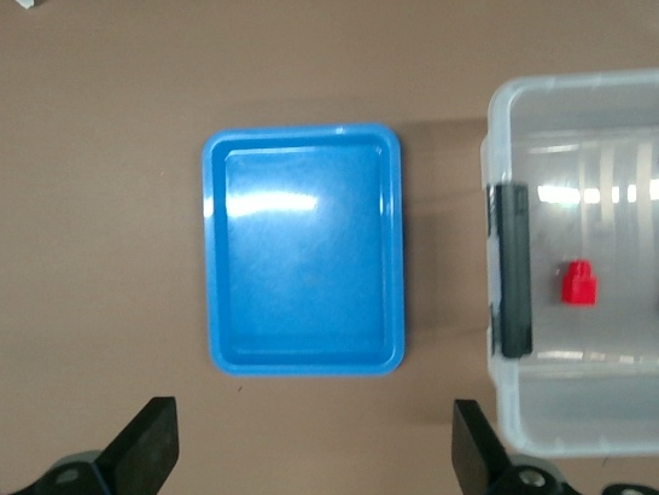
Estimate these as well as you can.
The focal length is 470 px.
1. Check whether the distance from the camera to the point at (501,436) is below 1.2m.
yes
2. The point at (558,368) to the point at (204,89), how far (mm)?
622
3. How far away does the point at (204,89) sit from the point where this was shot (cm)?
65.7
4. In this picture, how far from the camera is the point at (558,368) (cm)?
62.6
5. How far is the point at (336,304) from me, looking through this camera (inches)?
25.7
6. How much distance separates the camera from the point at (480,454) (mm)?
114
